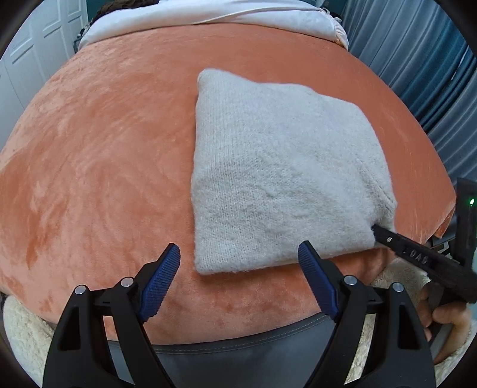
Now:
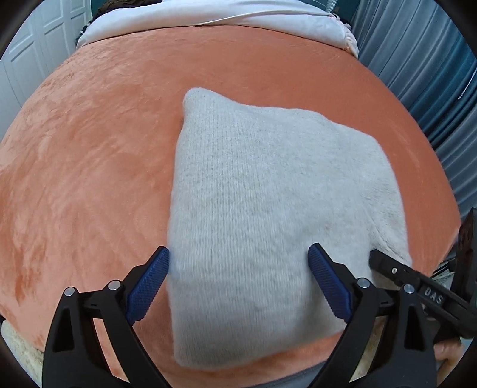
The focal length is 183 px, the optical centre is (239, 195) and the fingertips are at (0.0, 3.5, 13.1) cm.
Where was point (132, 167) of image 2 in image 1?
[154, 130]
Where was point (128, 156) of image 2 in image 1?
[150, 123]
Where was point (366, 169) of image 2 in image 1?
[347, 125]
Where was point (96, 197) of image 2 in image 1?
[121, 153]
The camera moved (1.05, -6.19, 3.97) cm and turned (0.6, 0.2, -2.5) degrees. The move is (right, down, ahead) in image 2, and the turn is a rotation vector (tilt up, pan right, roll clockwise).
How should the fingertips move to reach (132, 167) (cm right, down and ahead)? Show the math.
In image 1: (154, 130)
Lens distortion: too large to triangulate
Depth ≈ 18.8 cm
Right of the camera ≈ -12.6 cm
Down from the camera ≈ -3.4 cm
From the fingertips = (right, down, depth) − fingertips = (-12.6, -3.4, 18.8) − (0.0, 3.5, 13.1) = (-12.6, -6.9, 5.7) cm
Would the fingertips close on that exact spot? no
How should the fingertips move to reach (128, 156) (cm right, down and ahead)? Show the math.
In image 1: (150, 123)
Lens distortion: too large to triangulate
Depth ≈ 19.4 cm
Right of the camera ≈ -13.7 cm
Down from the camera ≈ -4.9 cm
From the fingertips = (right, down, depth) − fingertips = (-13.7, -4.9, 19.4) − (0.0, 3.5, 13.1) = (-13.7, -8.4, 6.3) cm
Would the fingertips close on that exact spot? no
